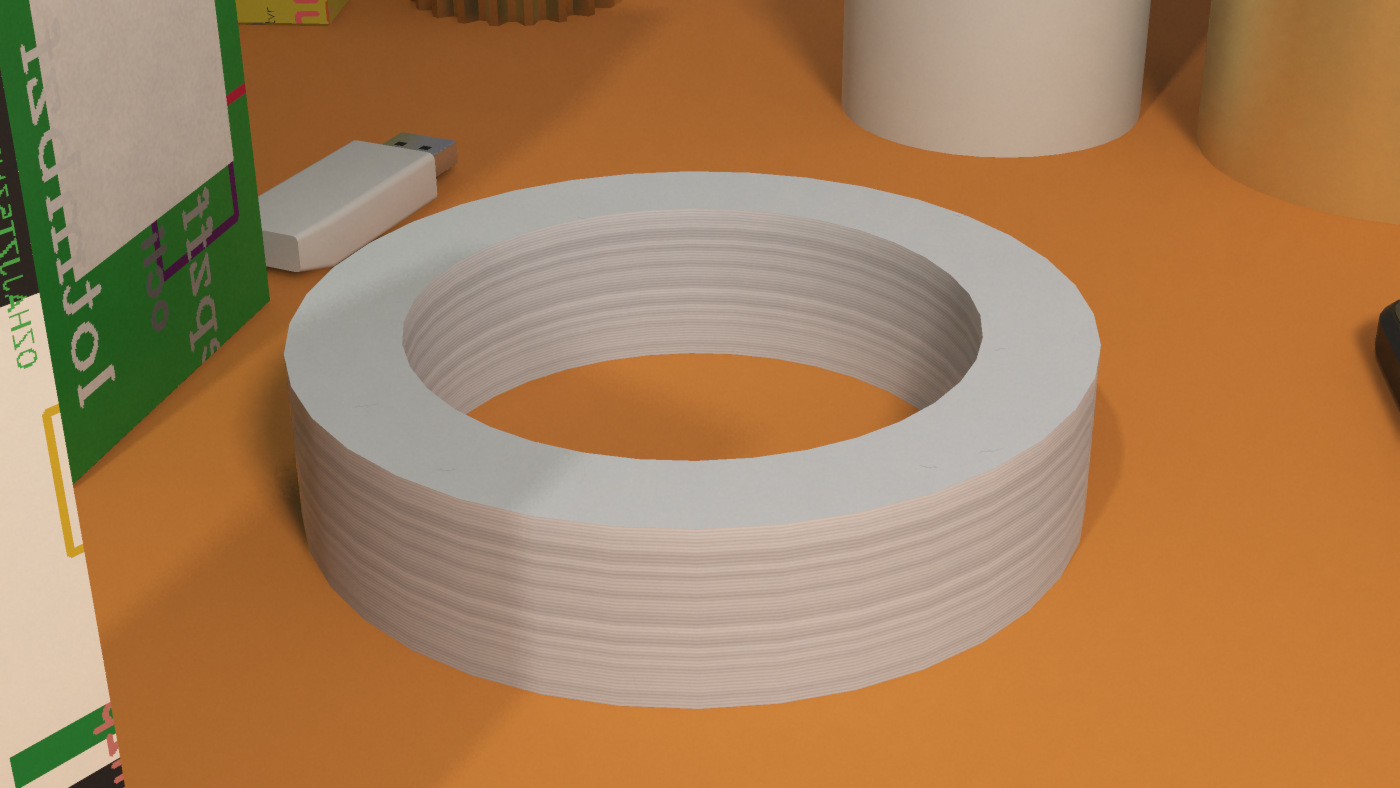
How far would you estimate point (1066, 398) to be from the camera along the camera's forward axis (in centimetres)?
24.6

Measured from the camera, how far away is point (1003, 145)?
0.38 meters

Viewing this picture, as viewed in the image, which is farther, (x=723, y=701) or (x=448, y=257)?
(x=448, y=257)

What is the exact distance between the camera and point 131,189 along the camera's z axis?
11.08 inches

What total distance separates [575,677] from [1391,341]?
14.0cm

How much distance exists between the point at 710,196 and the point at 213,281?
0.252ft

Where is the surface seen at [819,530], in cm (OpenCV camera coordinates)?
(1.3, 1.5, 22.2)

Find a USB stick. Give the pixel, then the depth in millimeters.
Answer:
(350,199), 343 millimeters

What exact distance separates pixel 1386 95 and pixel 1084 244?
2.25 inches

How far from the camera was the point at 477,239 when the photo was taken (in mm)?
290

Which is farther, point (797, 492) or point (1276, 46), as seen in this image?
point (1276, 46)

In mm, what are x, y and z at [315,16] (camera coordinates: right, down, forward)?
(-87, -86, 458)

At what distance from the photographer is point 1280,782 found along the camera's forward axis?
21.9cm

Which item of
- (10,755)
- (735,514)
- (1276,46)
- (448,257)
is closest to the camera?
(10,755)

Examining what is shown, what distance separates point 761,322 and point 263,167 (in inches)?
4.83

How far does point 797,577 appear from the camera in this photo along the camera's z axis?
0.22 metres

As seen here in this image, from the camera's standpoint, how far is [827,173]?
1.239 ft

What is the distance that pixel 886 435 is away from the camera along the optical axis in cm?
23.8
